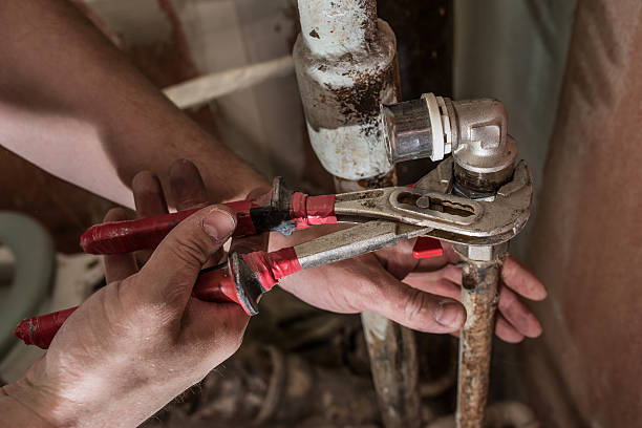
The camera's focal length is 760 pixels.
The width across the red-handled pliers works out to 4.2 centimeters.
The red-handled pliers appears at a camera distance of 37.4 centimeters.
